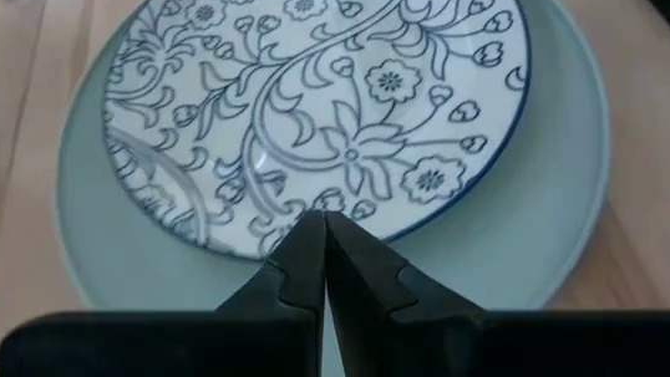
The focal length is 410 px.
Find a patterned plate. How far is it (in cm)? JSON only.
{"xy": [315, 90], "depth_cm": 20.7}
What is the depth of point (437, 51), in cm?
19.6
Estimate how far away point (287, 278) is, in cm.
6.7
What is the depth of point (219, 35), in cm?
23.9
